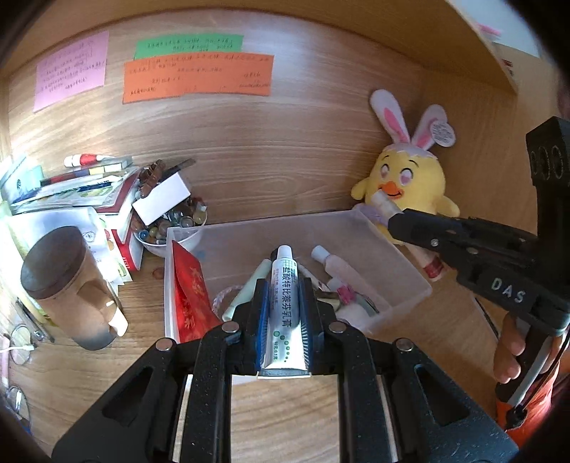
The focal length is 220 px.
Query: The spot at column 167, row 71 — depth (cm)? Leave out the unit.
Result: 19.8
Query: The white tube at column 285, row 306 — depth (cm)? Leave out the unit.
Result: 10.8
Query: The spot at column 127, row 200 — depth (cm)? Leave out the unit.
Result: 21.3
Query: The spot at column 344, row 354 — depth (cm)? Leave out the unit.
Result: 6.5
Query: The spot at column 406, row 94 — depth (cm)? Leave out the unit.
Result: 32.6
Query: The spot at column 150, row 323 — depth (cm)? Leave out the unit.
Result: 20.2
